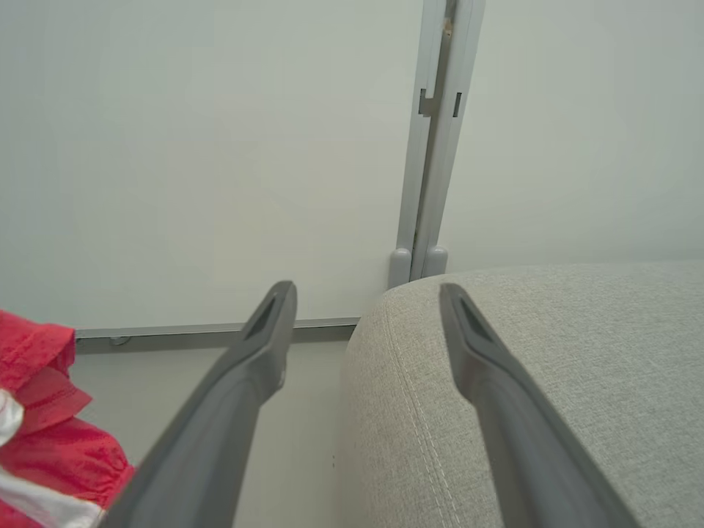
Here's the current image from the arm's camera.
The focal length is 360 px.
**Question:** What's the distance to the spot at (342,416) from the camera position (inches)?
**Answer:** Approx. 15.0 inches

**Question:** Estimate the camera's range to the spot at (119,267). (in inches)
**Answer:** Approx. 23.8 inches

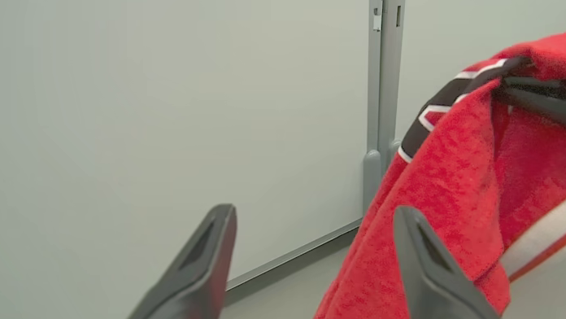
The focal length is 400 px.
**Question:** What's the distance to the spot at (168,168) from the camera position (inches)?
**Answer:** Approx. 23.1 inches

**Question:** Estimate the camera's range to the spot at (565,140). (in inches)
**Answer:** Approx. 5.7 inches

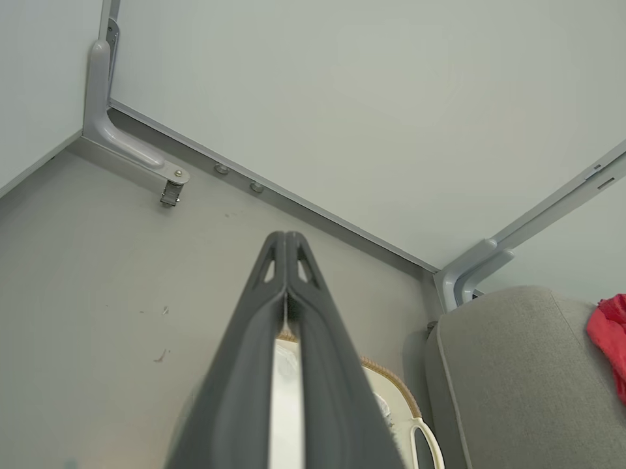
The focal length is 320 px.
**Question:** What's the distance to the spot at (497,280) from the camera position (inches)?
**Answer:** Approx. 37.3 inches

**Question:** Estimate the camera's range to the spot at (320,66). (in inches)
**Answer:** Approx. 22.6 inches

